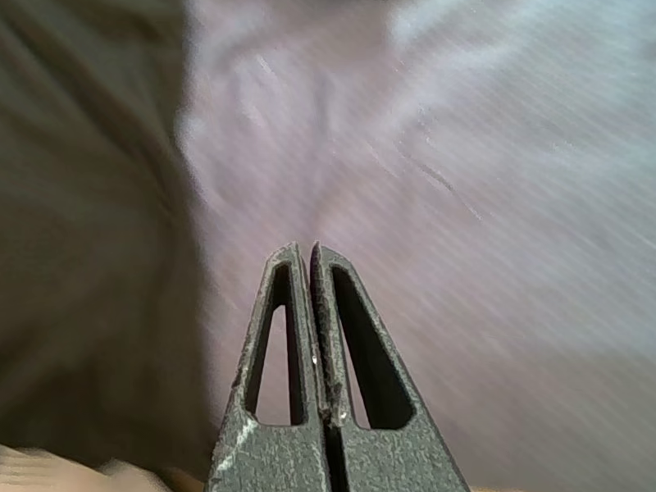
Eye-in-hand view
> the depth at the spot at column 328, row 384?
About 9.0 cm from the camera.
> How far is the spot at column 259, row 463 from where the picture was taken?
I'd estimate 7.3 cm.
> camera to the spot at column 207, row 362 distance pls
About 32.4 cm from the camera.
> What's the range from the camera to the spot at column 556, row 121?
About 35.5 cm.
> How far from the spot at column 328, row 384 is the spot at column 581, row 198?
It's about 30.4 cm.
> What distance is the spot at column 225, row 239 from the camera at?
Close to 33.2 cm.
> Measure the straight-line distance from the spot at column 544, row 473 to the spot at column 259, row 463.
Straight line: 32.0 cm.
